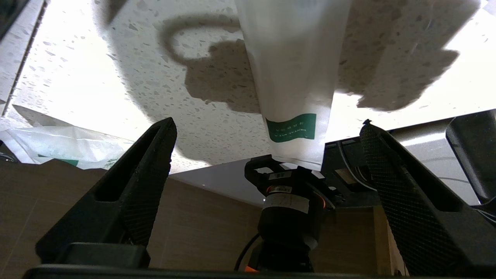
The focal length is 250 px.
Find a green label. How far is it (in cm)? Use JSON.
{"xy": [297, 128], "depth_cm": 14.4}
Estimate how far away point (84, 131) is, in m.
0.213
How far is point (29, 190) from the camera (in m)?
1.047
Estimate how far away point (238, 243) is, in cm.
167.6
